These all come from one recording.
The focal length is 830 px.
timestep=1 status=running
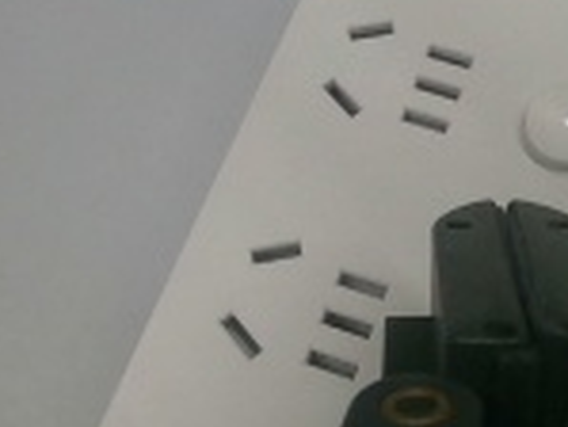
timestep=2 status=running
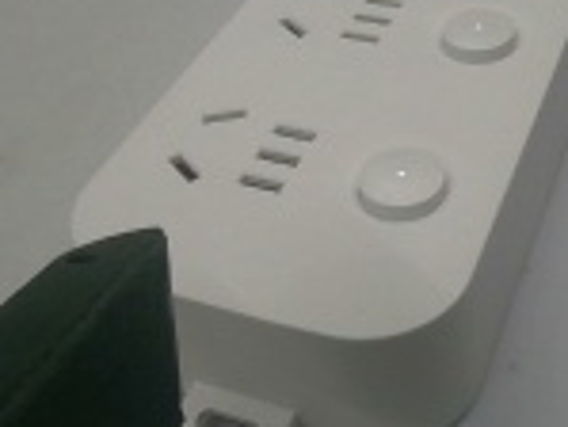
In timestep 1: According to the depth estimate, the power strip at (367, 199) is 13 cm from the camera.
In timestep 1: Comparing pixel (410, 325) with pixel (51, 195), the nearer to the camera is pixel (410, 325).
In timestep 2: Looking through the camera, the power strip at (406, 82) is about 15 cm away.
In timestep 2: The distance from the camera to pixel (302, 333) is 12 cm.
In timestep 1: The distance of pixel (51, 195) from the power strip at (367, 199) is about 7 cm.
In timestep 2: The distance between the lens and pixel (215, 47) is 17 cm.
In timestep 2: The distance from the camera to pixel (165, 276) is 9 cm.
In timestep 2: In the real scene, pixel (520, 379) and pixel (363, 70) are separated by 6 cm, point to point.
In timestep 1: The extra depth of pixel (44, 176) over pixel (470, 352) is 10 cm.
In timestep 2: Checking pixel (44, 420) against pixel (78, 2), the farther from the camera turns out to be pixel (78, 2).
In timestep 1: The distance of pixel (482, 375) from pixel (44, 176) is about 12 cm.
